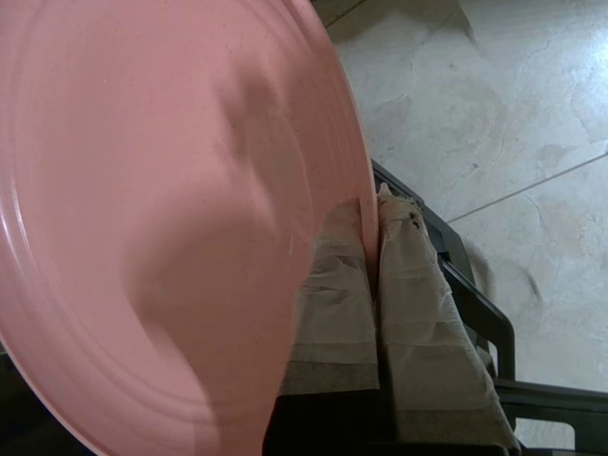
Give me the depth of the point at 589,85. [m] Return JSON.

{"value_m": 0.55}

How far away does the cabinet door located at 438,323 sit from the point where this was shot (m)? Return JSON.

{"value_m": null}

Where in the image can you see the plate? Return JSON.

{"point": [143, 213]}

